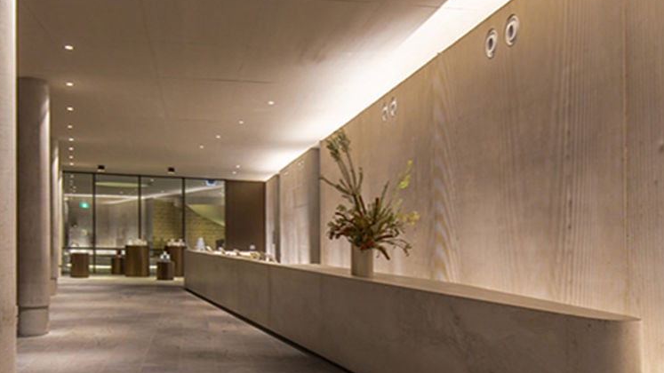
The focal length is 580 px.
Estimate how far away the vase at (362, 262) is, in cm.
559.4
